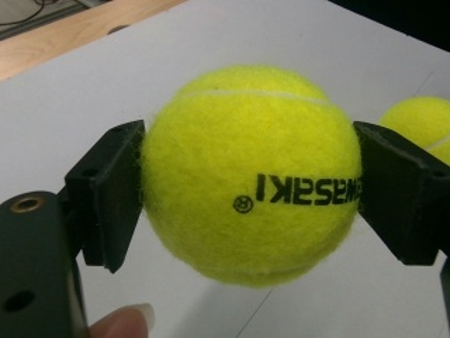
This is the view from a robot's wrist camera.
What's the camera depth reading for the tennis ball at (251, 149)?
1: 4 cm
2: 8 cm
3: 5 cm
2
will need to grip the tennis ball at (251, 149), how wide is it
1: 4 cm
2: 7 cm
2
